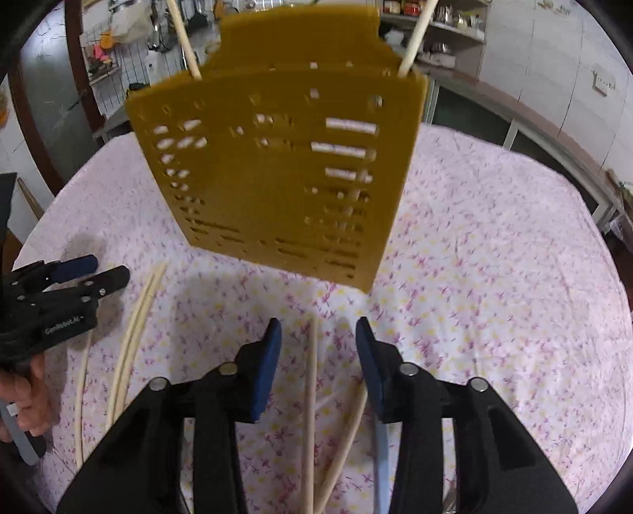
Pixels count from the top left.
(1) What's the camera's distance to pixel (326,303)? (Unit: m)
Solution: 0.156 m
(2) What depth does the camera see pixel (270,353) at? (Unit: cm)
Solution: 9.4 cm
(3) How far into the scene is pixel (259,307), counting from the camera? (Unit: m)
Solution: 0.153 m
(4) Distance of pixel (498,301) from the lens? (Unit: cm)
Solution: 14.9 cm
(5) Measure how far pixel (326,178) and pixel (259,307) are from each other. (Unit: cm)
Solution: 9.3 cm
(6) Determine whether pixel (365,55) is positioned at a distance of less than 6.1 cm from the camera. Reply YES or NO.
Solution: NO
